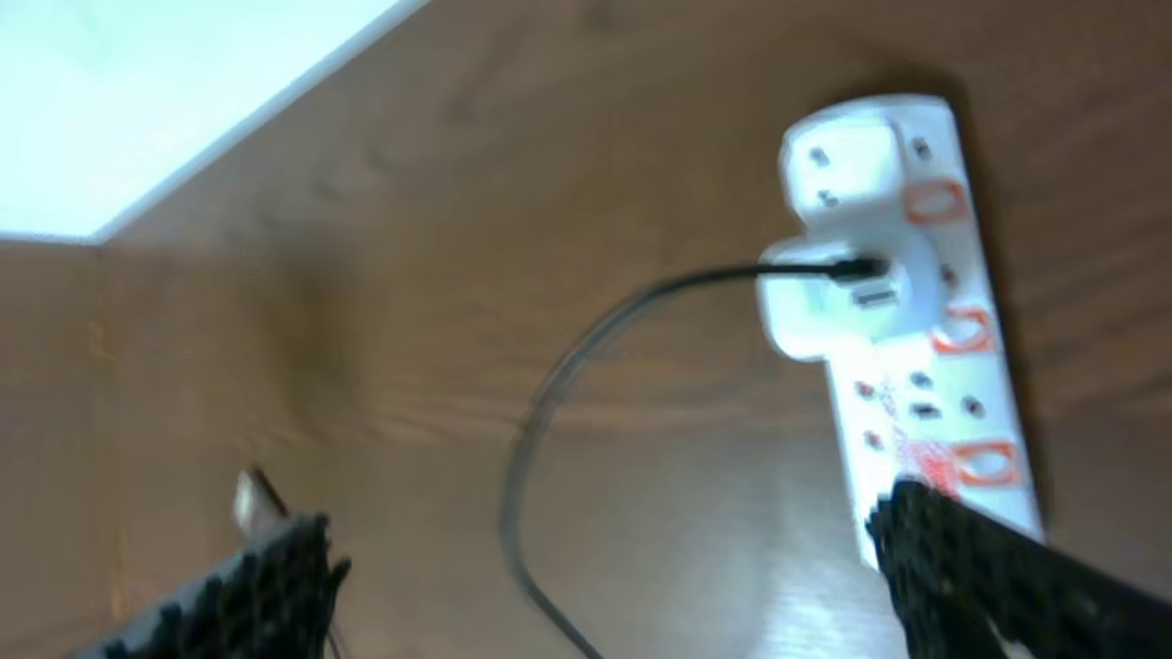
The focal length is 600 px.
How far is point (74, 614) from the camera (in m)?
0.937
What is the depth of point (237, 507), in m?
0.696
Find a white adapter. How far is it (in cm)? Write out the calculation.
Position in the image: (901, 330)
Edges: (786, 354), (994, 309)
Apparent size = √((994 − 786)² + (354 − 309)²) = 213 px
Actual size ≈ 8.4 cm
Depth = focal length × actual size ÷ apparent size = 600 × 8.4 ÷ 213 = 23.7 cm
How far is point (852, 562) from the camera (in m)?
0.293
